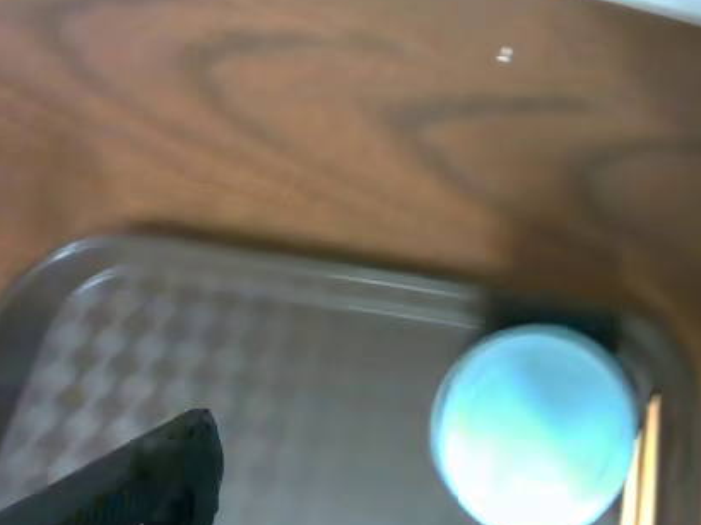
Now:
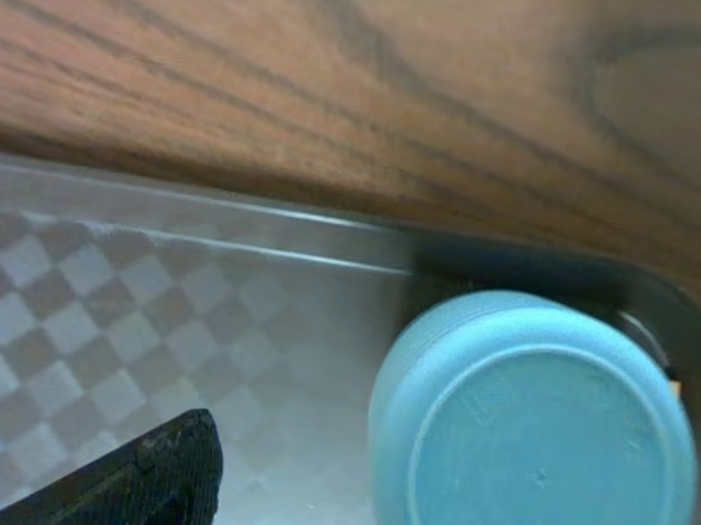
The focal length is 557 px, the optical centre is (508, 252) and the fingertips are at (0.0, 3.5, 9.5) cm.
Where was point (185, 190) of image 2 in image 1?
[304, 264]
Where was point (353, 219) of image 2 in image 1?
[421, 282]
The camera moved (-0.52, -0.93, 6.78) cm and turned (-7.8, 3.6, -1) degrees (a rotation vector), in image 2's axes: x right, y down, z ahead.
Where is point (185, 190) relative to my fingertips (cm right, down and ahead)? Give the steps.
Same point in image 1: (304, 264)
Lens distortion: small
Without the rotation = (304, 264) rotated by (7.8, -3.6, 1) degrees = (262, 183)
Disparity in x = 262 - 185 = 77 px
Pixels from centre = 262 - 508 = -246 px
Depth = (focal length * move right - pixels from centre * move ahead) / disparity = (557 * (-0.52) - (-246) * 6.78) / 77 = (-289.64 - (-1667.88)) / 77 = 1378.24 / 77 = 17.9 cm
Right of the camera = (x - centre x) * depth / focal length = (185 - 508) * 17.9 / 557 = -10.4 cm
Down from the camera = (y - centre y) * depth / focal length = (190 - 252) * 17.9 / 557 = -2.0 cm
From the fingertips = (right, down, depth) - fingertips = (-10.4, -2.0, 17.9) - (0.0, 3.5, 9.5) = (-10.4, -5.5, 8.4) cm
Would the fingertips close on that exact spot? no
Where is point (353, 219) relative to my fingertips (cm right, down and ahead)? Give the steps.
Same point in image 1: (421, 282)
Lens distortion: small
Without the rotation = (421, 282) rotated by (7.8, -3.6, 1) degrees = (385, 204)
Disparity in x = 385 - 353 = 32 px
Pixels from centre = 385 - 508 = -123 px
Depth = (focal length * move right - pixels from centre * move ahead) / disparity = (557 * (-0.52) - (-123) * 6.78) / 32 = (-289.64 - (-833.94)) / 32 = 544.3 / 32 = 17.0 cm
Right of the camera = (x - centre x) * depth / focal length = (353 - 508) * 17.0 / 557 = -4.7 cm
Down from the camera = (y - centre y) * depth / focal length = (219 - 252) * 17.0 / 557 = -1.0 cm
From the fingertips = (right, down, depth) - fingertips = (-4.7, -1.0, 17.0) - (0.0, 3.5, 9.5) = (-4.7, -4.5, 7.5) cm
Would the fingertips close on that exact spot? no
